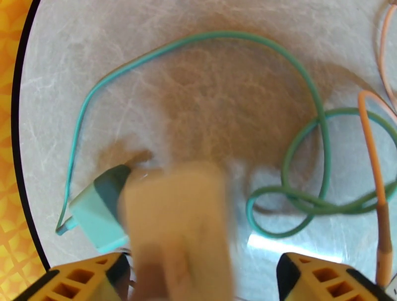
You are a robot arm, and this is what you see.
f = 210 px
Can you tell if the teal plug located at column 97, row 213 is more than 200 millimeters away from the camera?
No.
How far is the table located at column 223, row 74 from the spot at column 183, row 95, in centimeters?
2.4 centimeters.
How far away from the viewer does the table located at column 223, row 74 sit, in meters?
0.096 meters.
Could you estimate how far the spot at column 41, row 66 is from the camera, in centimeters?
13.1 centimeters.
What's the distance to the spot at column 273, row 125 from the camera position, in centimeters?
9.6 centimeters.
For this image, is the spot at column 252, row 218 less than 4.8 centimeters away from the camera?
No.
